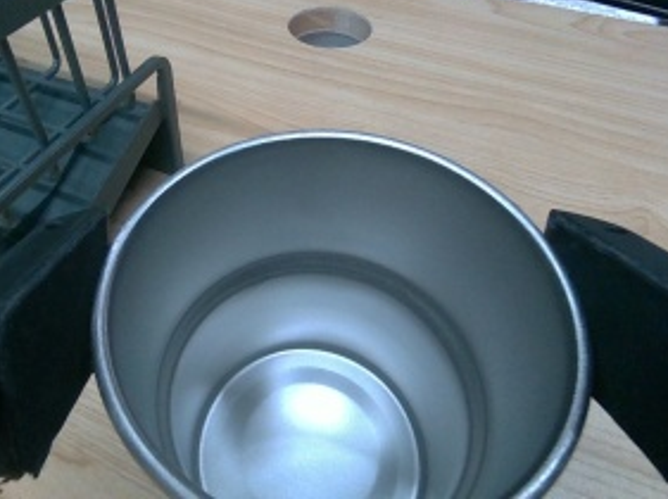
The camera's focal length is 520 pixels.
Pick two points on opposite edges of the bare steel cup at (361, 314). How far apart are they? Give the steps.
Real size: about 7.1 cm
Opposite edges: (93, 314), (581, 314)
Size in pixels = 581 - 93 = 488 px
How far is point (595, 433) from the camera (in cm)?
14.8
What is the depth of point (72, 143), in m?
0.145
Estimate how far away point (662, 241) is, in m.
0.195
